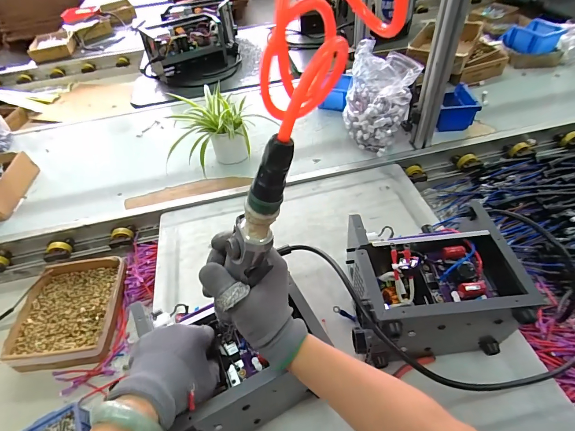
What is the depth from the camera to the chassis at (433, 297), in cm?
47.0
